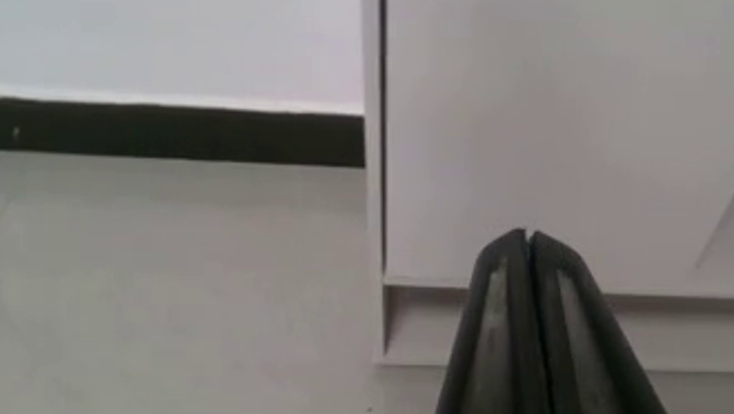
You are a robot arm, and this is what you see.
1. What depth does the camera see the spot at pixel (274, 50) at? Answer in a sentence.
That's 77.2 cm.
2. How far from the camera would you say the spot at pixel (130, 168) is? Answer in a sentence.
It's roughly 86.2 cm from the lens.
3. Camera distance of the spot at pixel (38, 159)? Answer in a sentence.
The camera is 87.2 cm from the spot at pixel (38, 159).
